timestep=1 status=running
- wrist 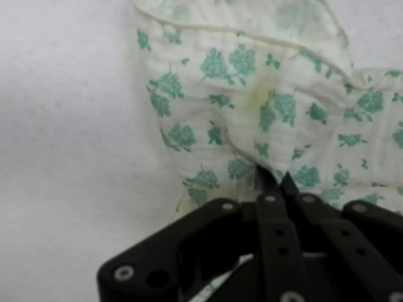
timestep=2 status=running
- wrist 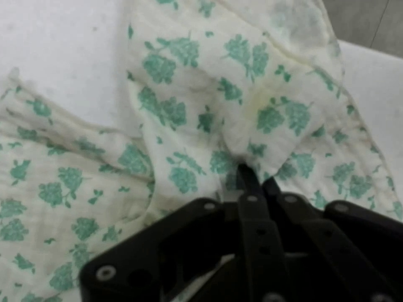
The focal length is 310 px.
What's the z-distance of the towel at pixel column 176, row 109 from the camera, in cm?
approx. 16cm
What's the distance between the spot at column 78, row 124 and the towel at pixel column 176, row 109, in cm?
approx. 5cm
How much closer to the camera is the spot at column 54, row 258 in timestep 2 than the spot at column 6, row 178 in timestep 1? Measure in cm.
4cm
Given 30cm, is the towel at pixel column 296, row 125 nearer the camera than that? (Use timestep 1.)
yes
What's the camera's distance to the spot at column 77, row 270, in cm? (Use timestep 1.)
approx. 25cm
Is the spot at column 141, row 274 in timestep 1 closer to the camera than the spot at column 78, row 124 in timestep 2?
yes
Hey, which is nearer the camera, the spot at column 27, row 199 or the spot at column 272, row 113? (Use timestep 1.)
the spot at column 272, row 113
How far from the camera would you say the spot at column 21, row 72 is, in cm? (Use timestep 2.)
approx. 15cm
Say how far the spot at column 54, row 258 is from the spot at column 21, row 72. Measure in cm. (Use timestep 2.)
approx. 10cm
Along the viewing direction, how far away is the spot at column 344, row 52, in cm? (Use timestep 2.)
approx. 16cm
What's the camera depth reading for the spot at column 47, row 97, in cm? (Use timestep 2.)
approx. 15cm
